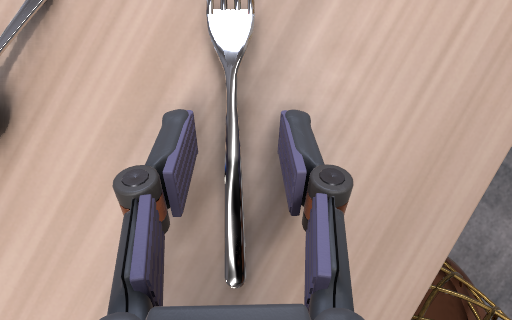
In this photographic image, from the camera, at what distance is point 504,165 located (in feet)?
3.104

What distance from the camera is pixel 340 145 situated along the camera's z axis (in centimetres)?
16.6

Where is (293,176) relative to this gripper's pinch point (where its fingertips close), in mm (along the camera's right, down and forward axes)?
(22, 11, -27)

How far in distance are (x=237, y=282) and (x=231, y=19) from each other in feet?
0.457

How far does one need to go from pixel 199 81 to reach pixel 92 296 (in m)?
0.130

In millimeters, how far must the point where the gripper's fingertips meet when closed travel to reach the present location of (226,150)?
20

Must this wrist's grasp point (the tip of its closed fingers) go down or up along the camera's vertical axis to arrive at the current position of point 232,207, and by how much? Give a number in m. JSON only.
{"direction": "down", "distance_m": 0.030}

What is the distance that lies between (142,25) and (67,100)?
5.6 cm

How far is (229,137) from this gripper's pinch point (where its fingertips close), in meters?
0.020

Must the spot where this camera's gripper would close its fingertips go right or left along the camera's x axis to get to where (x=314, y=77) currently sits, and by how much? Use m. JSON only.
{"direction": "right", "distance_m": 0.040}

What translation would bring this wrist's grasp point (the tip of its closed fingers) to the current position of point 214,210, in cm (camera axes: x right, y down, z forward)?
(-1.4, 3.3, 2.9)

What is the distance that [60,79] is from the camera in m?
0.158

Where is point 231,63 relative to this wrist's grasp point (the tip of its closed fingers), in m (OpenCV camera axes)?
(-0.004, -0.043, 0.014)

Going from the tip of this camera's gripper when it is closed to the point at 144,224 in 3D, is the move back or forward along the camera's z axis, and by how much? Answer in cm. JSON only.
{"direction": "back", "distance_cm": 4.9}

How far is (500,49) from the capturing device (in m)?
0.167

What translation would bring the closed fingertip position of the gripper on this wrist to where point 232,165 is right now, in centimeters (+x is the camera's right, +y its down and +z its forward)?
(-0.4, 0.8, 2.0)

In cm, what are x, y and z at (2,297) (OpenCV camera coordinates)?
(-13.6, 7.4, 16.3)

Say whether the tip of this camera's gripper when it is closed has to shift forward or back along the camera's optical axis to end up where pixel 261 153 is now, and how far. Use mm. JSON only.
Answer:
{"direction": "forward", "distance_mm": 29}

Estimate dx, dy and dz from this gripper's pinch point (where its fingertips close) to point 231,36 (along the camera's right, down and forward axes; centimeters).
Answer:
(-0.4, -5.7, 1.7)

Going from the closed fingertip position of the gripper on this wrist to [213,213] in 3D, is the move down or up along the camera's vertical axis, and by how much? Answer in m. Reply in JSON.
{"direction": "down", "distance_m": 0.034}
